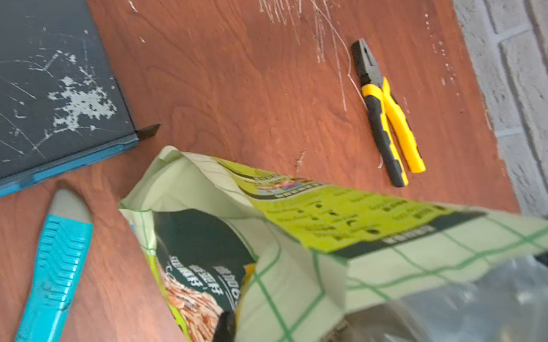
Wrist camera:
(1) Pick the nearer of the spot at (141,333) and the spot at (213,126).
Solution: spot at (141,333)
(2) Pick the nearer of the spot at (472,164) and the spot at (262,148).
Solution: spot at (262,148)
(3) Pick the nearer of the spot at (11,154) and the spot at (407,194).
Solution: spot at (11,154)
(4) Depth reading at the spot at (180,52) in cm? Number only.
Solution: 26.9
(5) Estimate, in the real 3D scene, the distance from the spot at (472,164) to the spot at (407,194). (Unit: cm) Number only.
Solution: 15.5
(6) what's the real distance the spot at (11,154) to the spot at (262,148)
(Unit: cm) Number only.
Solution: 20.8
